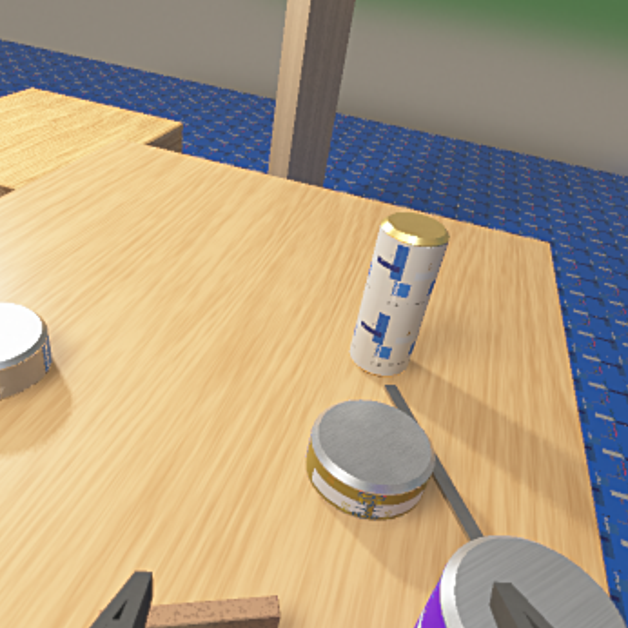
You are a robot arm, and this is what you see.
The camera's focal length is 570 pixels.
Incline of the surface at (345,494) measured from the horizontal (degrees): 89
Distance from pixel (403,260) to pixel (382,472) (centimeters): 15.9
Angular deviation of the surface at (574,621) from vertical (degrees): 90
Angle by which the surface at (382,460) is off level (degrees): 0
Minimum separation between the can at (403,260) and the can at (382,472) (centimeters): 6.5
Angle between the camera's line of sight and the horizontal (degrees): 33
